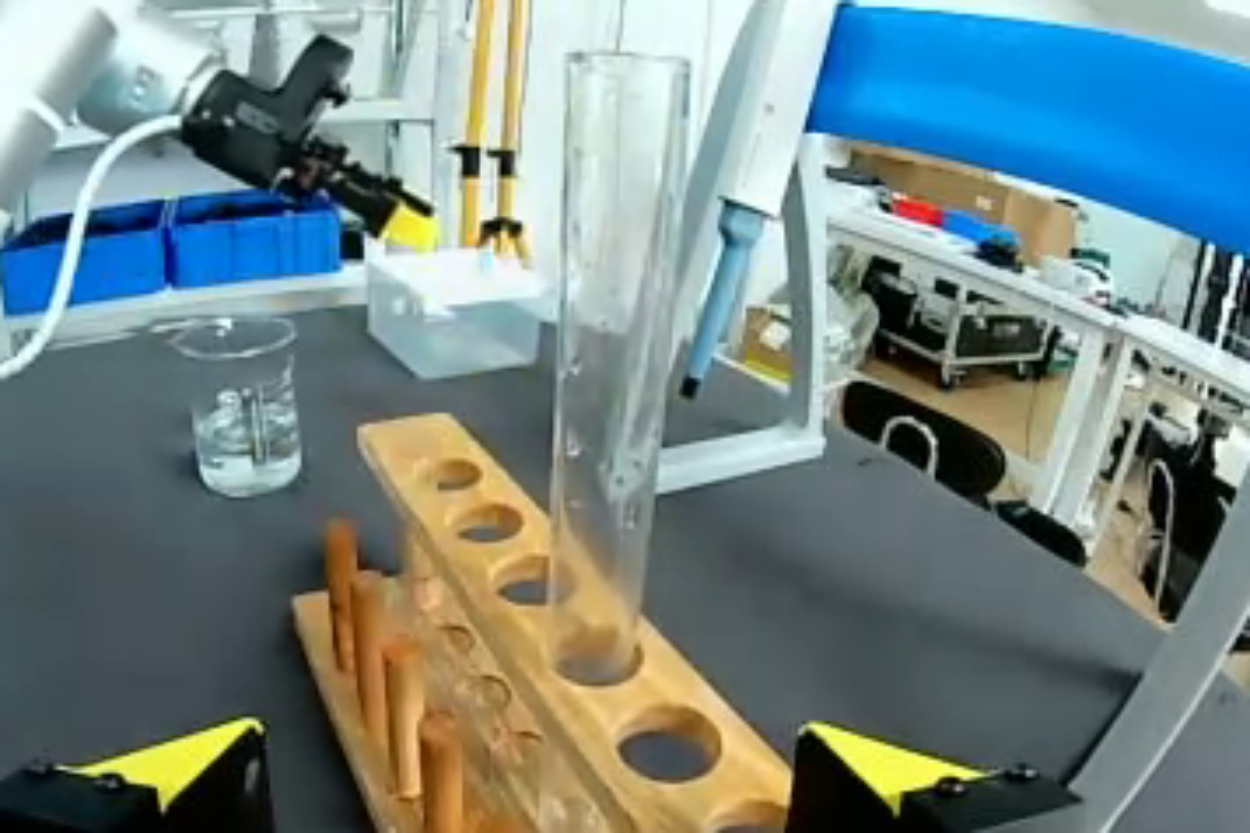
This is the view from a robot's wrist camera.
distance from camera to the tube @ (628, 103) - 0.10 metres
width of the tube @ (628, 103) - 0.02 metres
